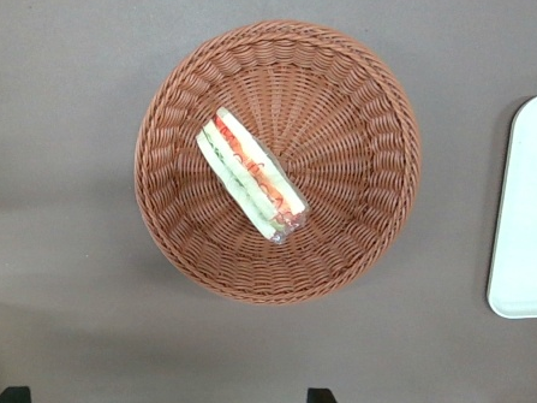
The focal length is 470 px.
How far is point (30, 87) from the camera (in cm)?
51.3
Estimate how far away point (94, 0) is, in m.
0.483
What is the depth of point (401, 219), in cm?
48.6
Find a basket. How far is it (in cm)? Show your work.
Pixel: (304, 86)
Opposite edges: (214, 290), (341, 34)
Span in the image = √((341 - 214)² + (290 - 34)²) = 286 px
True span ≈ 28.9 cm
Distance = focal length · true span / span in the image = 470 · 28.9 / 286 = 47.5 cm
